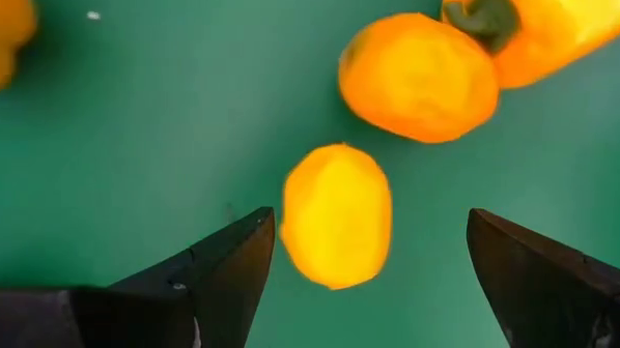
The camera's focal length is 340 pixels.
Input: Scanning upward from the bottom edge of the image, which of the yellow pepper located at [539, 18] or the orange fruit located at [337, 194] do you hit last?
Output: the yellow pepper
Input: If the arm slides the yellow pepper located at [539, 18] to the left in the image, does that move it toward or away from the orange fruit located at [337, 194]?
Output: toward
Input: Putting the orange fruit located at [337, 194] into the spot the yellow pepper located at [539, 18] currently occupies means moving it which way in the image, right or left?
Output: right
